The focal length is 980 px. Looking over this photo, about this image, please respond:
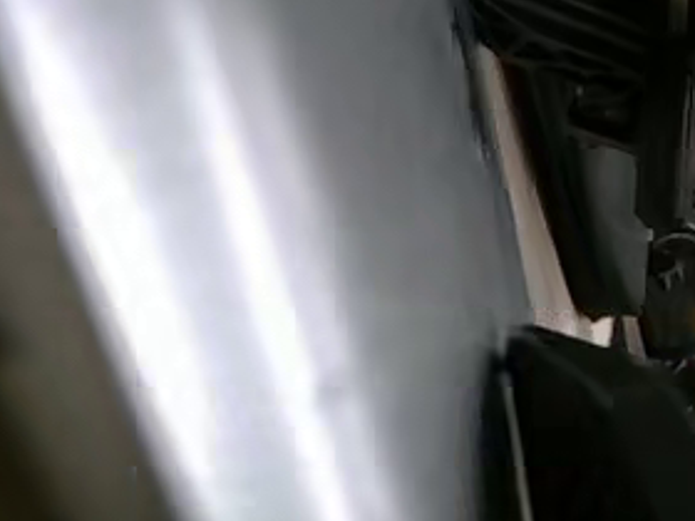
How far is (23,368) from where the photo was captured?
0.06 meters

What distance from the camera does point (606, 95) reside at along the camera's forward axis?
0.825ft

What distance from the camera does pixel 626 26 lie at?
0.24m

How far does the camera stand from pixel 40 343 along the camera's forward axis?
0.06 meters

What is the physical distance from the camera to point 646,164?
9.23 inches

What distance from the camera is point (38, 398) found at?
0.06 metres
